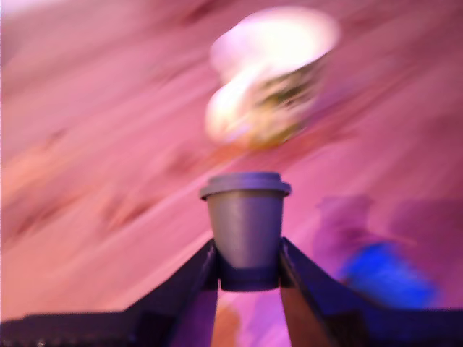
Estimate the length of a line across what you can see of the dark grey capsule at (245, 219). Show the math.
True size ≈ 3.9 cm
Edge pixels: (245, 173), (245, 290)
Apparent size = 290 - 173 = 117 px
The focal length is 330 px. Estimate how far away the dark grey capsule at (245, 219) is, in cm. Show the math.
Depth = focal length * true size / apparent size = 330 * 3.9 / 117 = 11.0 cm
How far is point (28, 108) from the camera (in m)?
0.36
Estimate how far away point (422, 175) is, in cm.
27.0
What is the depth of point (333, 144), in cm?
29.7
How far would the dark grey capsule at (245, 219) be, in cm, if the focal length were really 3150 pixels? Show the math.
Depth = focal length * true size / apparent size = 3150 * 3.9 / 117 = 105.0 cm
